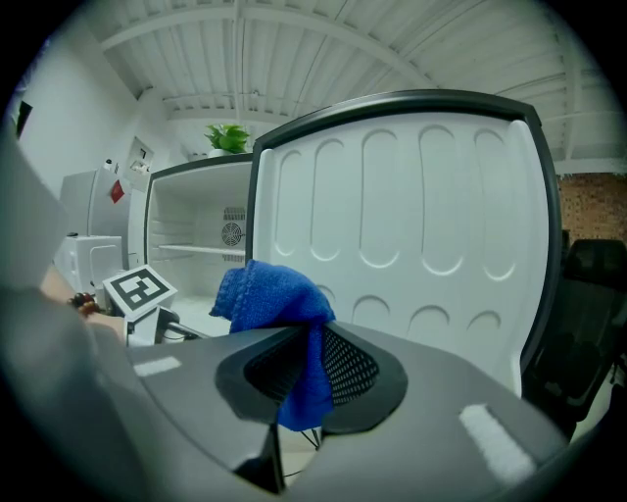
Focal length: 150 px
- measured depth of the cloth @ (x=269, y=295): 3.5 in.
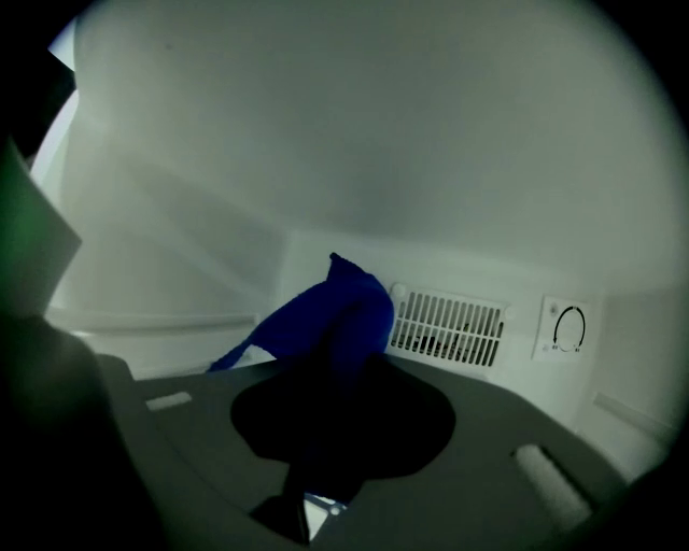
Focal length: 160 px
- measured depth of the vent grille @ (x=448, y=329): 4.4 in.
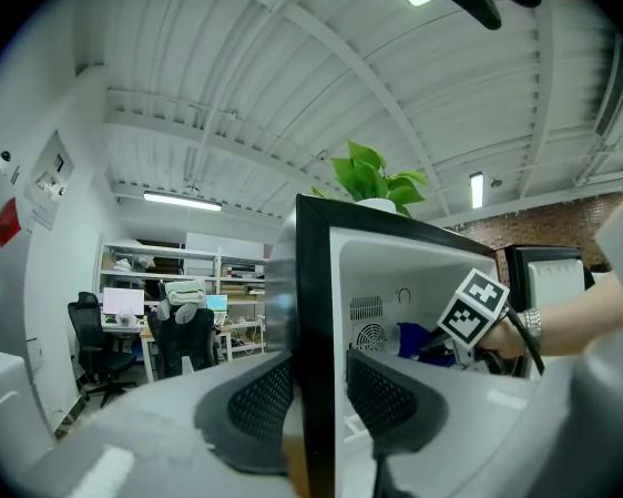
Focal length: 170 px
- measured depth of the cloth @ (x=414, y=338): 11.1 in.
